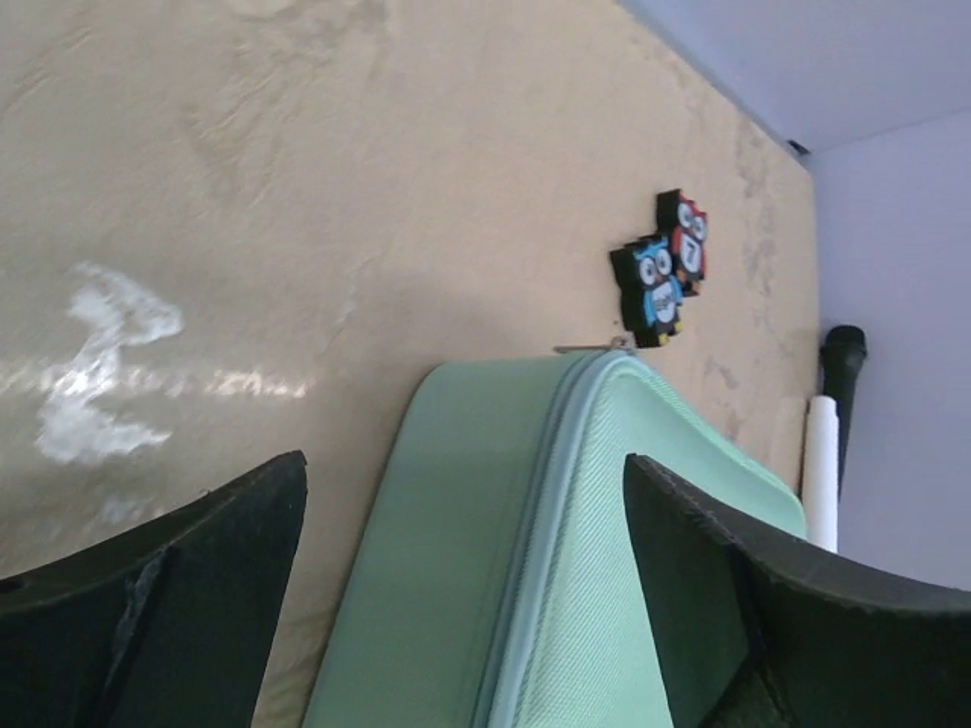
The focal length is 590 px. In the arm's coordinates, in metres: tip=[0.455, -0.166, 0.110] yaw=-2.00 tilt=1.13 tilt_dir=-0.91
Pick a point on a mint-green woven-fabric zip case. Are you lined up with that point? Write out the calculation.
Mint-green woven-fabric zip case: pixel (493, 610)
Going straight down, the gripper lands at: (284, 451)
Gap right in the picture ≈ 0.028 m
Gap up in the picture ≈ -0.044 m
Picture right, in the arm's axes = (cos(yaw), sin(yaw)) = (cos(-2.00), sin(-2.00)) = (-0.416, -0.909)
Picture up, in the arm's axes = (-sin(yaw), cos(yaw)) = (0.909, -0.416)
Move = gap right · picture right + gap up · picture up = 0.028 · (-0.416, -0.909) + (-0.044) · (0.909, -0.416) = (-0.052, -0.007) m
Goal = tip + move = (0.455, -0.166) + (-0.052, -0.007) = (0.403, -0.173) m
Distance to move = √((-0.052)² + (-0.007)²) = 0.052 m
Lined up (within 0.02 m)? 0.052 ≥ 0.02, so no
